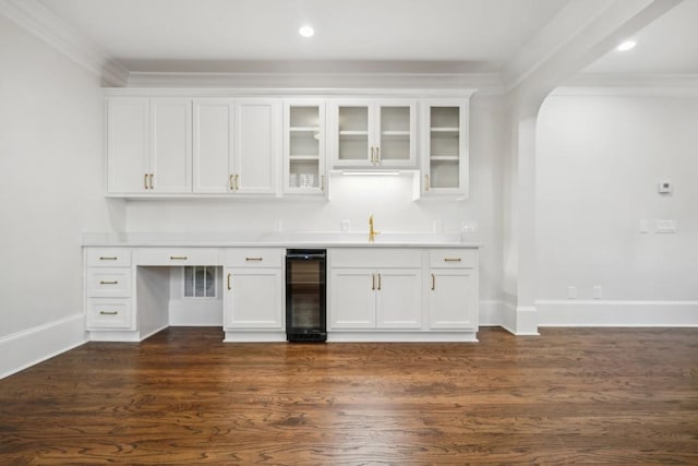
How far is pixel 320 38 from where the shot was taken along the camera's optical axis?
3.25 metres

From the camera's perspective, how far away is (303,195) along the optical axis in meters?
3.73

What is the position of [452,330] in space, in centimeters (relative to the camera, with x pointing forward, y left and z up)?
(342, -95, -90)

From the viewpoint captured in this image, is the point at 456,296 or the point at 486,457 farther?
the point at 456,296

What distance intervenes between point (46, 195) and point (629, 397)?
4.42 meters

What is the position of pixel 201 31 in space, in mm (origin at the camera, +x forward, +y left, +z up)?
(3129, 1252, 1709)

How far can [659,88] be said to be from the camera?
401cm

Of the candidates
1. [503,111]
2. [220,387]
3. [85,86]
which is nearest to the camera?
[220,387]

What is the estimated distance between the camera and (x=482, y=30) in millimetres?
3113

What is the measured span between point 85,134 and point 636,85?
5585 mm

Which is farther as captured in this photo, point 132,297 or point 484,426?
point 132,297

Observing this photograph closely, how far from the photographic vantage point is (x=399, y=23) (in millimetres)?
3012

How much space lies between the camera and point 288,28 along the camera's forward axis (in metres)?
3.10

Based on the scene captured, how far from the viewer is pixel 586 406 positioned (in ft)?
7.19

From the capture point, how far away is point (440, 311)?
341 cm

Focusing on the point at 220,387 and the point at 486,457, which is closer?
the point at 486,457

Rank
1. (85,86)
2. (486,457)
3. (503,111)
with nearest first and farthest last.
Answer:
(486,457)
(85,86)
(503,111)

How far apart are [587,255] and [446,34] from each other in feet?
9.17

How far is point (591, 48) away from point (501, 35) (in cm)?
78

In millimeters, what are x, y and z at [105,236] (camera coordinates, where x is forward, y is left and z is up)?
(3607, 2381, -32)

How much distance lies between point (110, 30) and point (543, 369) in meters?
4.45

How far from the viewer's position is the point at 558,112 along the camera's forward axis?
4055mm

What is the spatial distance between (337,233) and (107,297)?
88.6 inches
